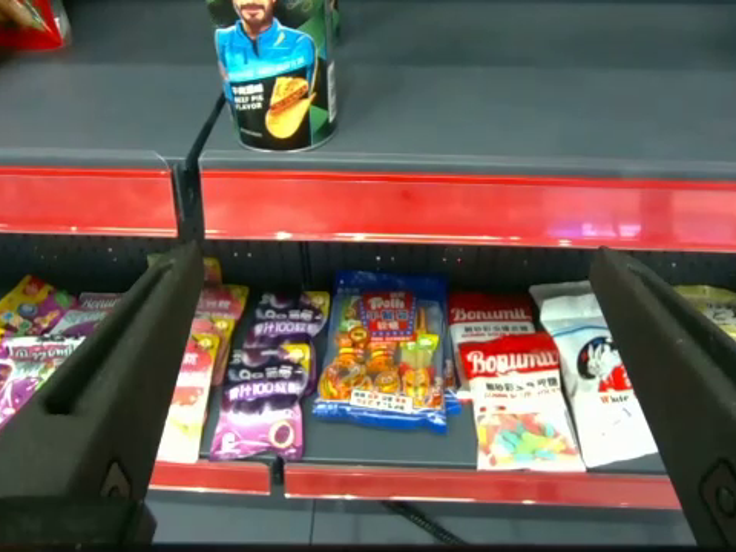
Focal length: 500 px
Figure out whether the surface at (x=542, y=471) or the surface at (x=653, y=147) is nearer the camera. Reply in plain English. The surface at (x=653, y=147) is closest.
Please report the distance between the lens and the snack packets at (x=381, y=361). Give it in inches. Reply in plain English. Somewhere near 25.0 inches.
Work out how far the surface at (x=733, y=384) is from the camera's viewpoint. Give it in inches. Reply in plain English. 3.4 inches.
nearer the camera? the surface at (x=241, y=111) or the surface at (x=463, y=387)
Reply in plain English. The closer one is the surface at (x=241, y=111).
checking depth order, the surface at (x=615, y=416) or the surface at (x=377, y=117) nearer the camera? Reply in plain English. I'd say the surface at (x=377, y=117).
